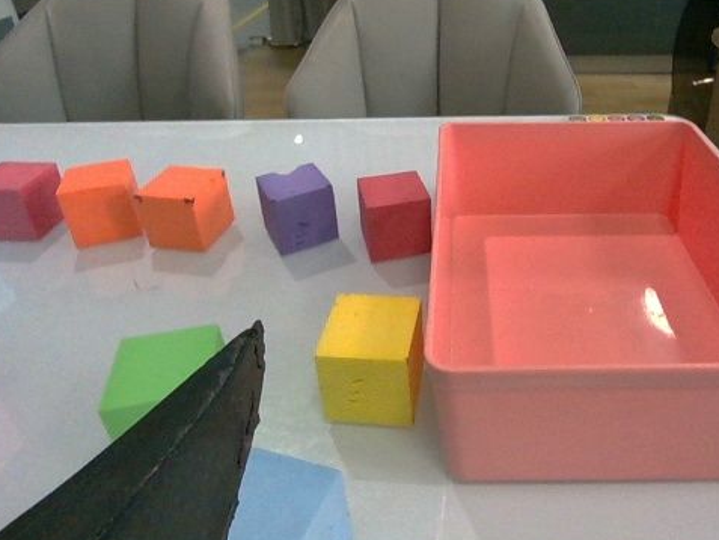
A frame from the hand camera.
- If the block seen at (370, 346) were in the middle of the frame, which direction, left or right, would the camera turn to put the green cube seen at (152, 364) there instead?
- Left
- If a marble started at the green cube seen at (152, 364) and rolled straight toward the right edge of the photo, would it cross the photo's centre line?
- Yes
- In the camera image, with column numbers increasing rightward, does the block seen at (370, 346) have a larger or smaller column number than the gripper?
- Smaller
